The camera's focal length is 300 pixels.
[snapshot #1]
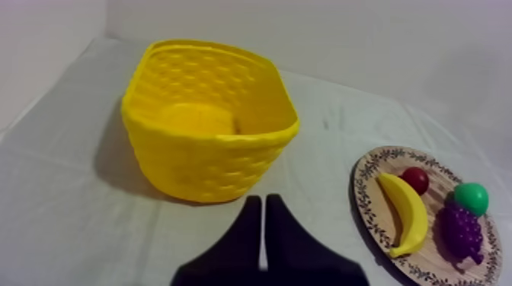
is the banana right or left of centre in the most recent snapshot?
right
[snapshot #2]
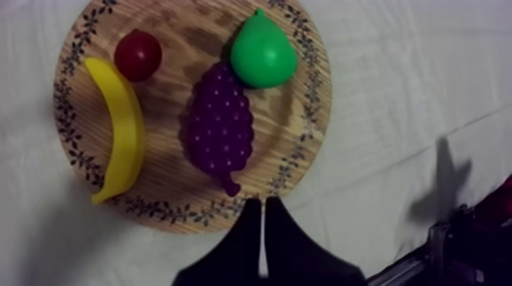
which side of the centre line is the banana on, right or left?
left
